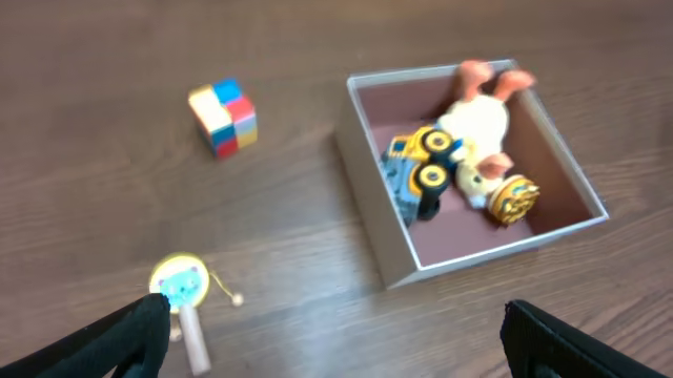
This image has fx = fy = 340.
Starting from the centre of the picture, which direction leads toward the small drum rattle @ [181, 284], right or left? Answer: Left.
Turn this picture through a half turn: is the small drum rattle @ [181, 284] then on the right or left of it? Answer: Right.
